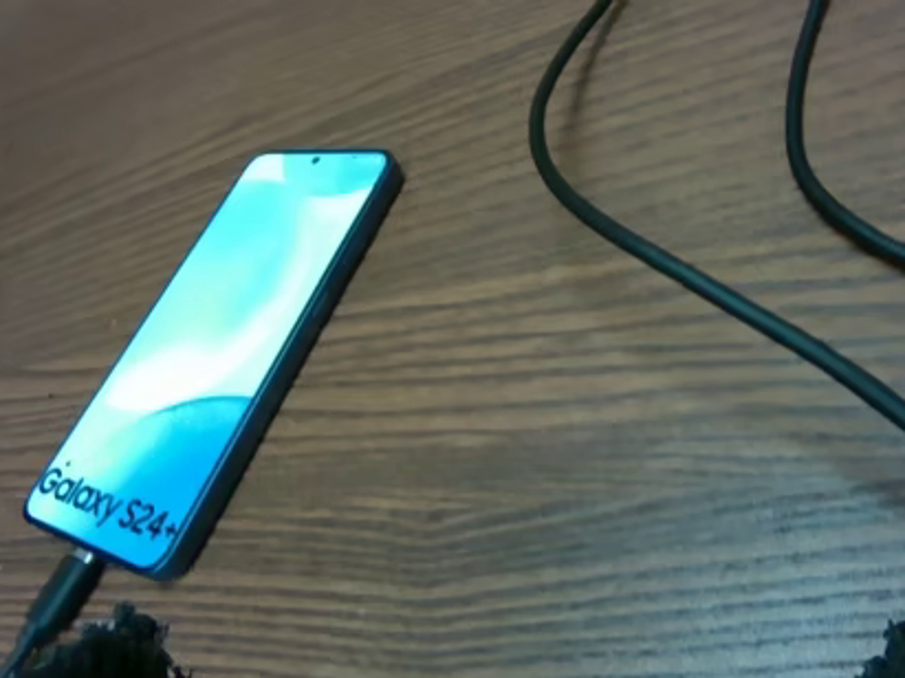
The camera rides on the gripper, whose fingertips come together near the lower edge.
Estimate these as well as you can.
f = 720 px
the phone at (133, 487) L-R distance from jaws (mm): 122 left
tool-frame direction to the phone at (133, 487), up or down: down
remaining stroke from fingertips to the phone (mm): 110
